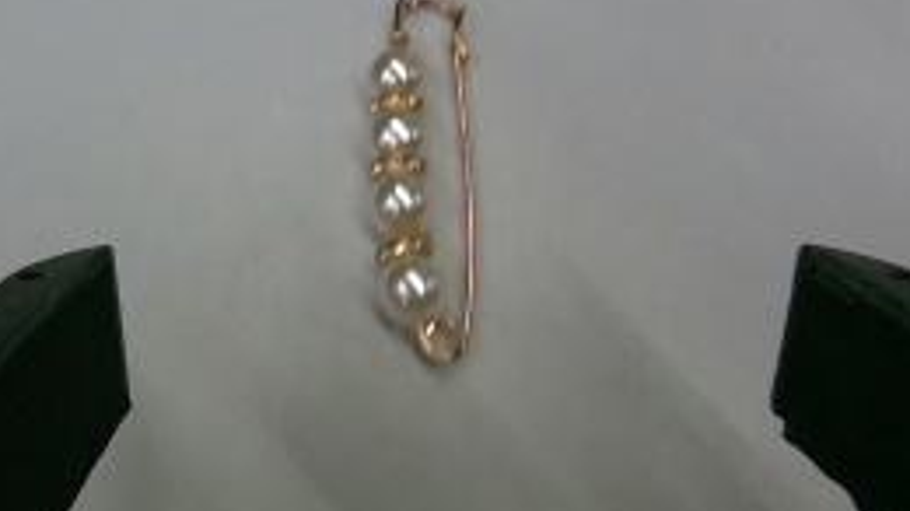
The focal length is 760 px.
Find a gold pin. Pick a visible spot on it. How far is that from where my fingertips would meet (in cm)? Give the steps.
Where the fingertips would meet: pixel (443, 271), depth ≈ 11.2 cm
Gold pin: pixel (397, 173), depth ≈ 13.4 cm
Forward = object depth − fingertip depth = 13.4 − 11.2 = 2.2 cm
Right of the fingertips ≈ -0.6 cm
Down from the fingertips ≈ -1.6 cm
Total distance = √(forward² + right² + down²) = √(2.2² + (-0.6)² + (-1.6)²) = 2.8 cm
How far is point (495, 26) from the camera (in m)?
0.15
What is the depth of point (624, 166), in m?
0.14
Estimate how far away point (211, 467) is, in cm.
12.1
